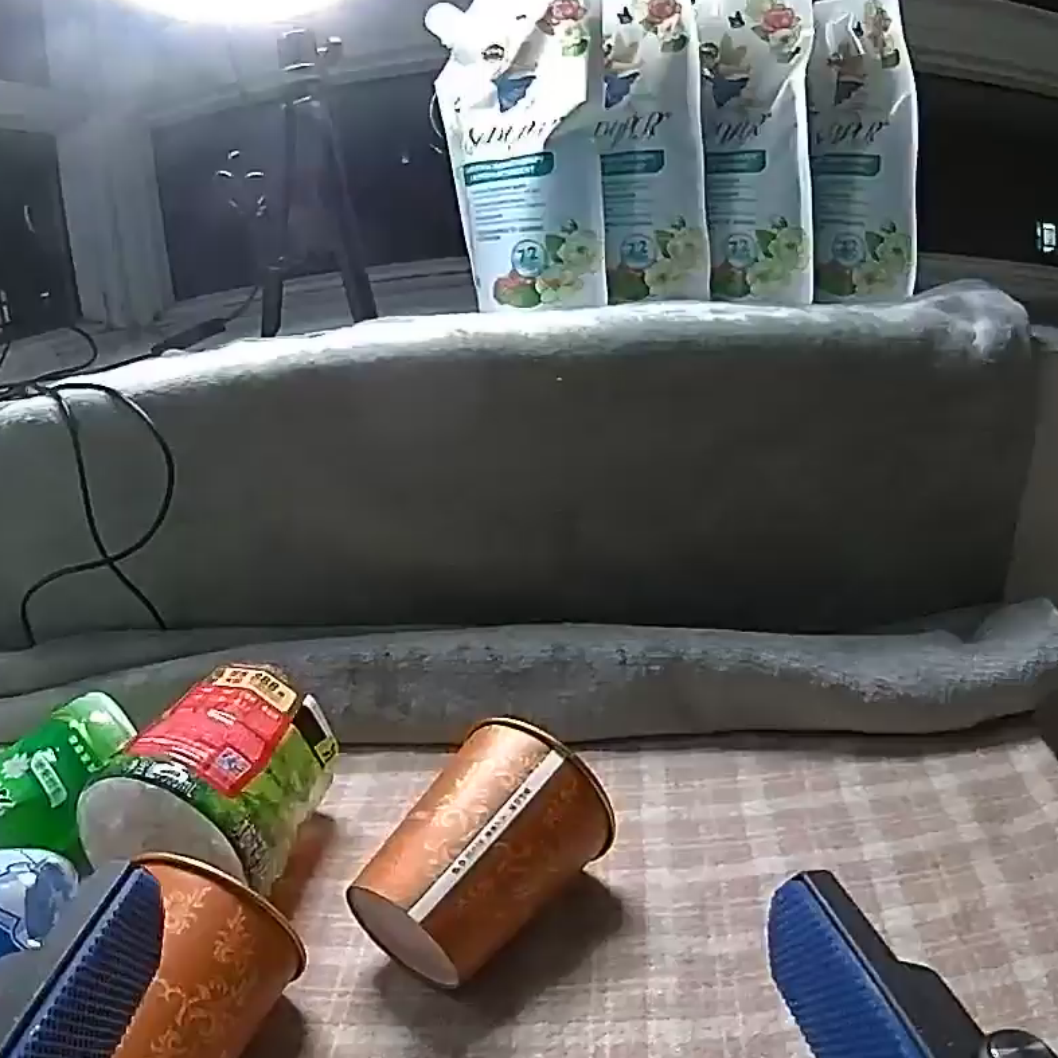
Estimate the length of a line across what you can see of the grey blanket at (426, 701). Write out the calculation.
Real size ≈ 5.6 cm
Endpoints: (424, 632), (428, 743)
Apparent size = √((428 - 424)² + (743 - 632)²) = 111 px
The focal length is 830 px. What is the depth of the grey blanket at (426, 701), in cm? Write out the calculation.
Depth = focal length × real size / apparent size = 830 × 5.6 / 111 = 41.9 cm
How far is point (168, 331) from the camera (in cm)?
111.8
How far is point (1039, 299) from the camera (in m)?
0.947
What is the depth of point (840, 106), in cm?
39.7
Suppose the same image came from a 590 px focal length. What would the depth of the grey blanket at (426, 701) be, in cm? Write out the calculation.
Depth = focal length × real size / apparent size = 590 × 5.6 / 111 = 29.8 cm
